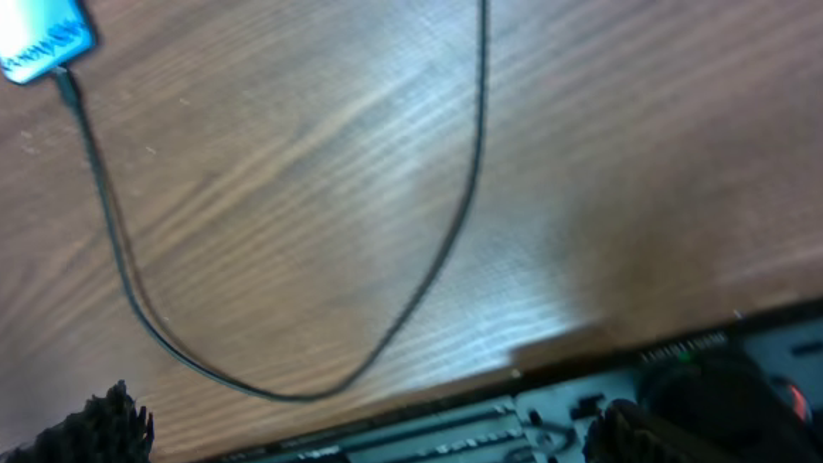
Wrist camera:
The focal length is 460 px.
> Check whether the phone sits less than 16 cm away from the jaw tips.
no
